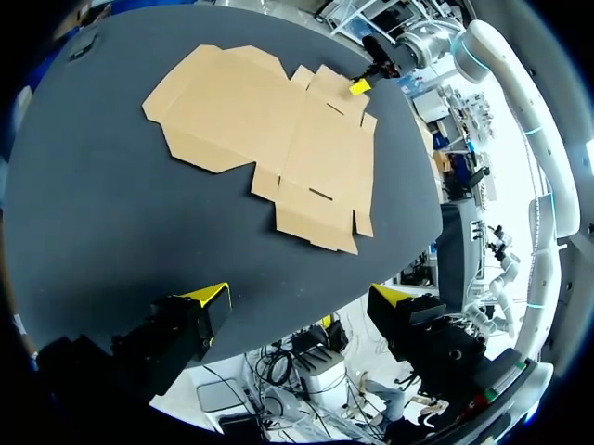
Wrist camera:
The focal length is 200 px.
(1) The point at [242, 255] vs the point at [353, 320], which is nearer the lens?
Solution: the point at [242, 255]
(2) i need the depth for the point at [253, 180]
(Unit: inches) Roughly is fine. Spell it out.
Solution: nine inches
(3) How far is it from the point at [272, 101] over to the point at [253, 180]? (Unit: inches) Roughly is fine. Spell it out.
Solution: five inches
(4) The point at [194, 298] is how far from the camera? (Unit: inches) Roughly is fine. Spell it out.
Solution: three inches
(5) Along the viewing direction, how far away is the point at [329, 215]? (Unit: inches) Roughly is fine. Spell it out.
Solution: eleven inches
